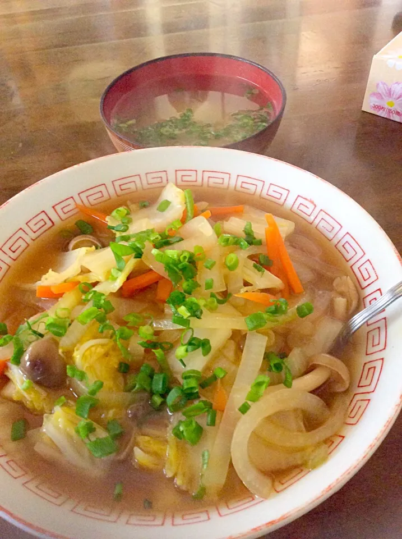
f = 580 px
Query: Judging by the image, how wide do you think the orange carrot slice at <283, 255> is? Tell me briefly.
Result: Probably around 8 millimeters.
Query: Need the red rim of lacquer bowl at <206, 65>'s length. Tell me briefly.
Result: Roughly 113 millimeters.
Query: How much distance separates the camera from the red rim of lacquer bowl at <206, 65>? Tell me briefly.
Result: I'd say 387 millimeters.
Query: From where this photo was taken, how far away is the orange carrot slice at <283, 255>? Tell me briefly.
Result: The depth is 291 millimeters.
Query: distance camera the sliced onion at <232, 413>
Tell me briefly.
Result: 243 millimeters from the camera.
